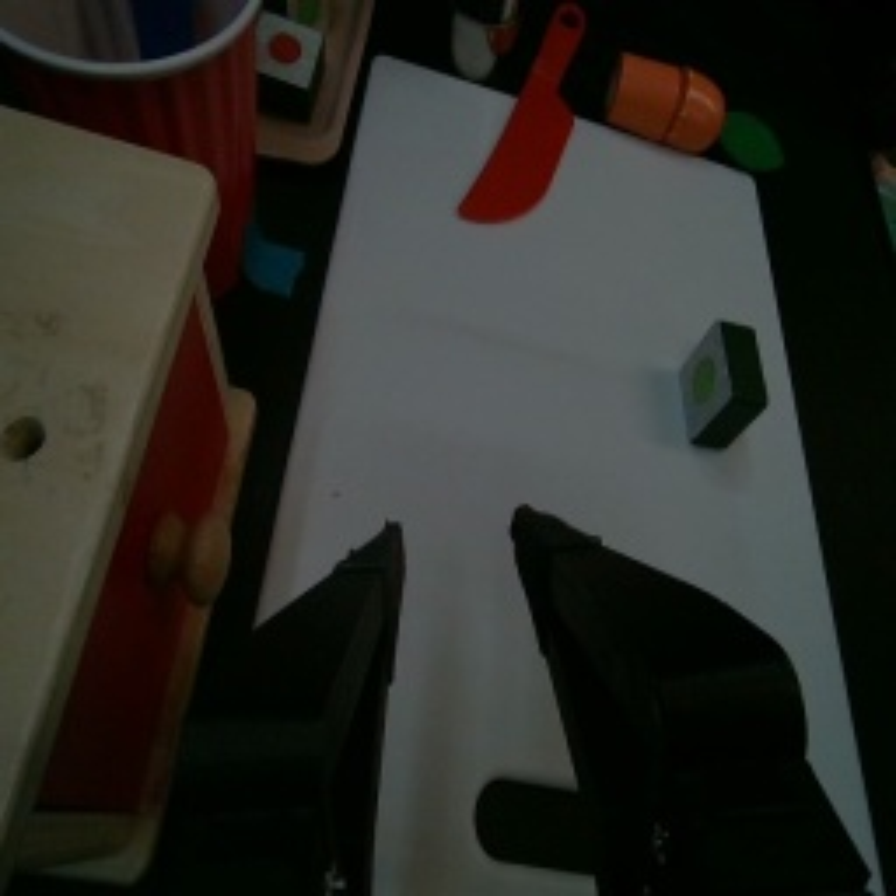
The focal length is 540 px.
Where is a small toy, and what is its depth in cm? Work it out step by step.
Position in the image: (722, 383)
Edge pixels: (685, 390), (761, 379)
Apparent span = √((761 - 685)² + (390 - 379)²) = 77 px
Actual span ≈ 3.7 cm
Distance = focal length × actual span / apparent span = 540 × 3.7 / 77 = 25.9 cm
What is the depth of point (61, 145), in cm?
14.9
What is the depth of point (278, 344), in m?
0.26
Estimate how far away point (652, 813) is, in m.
0.08
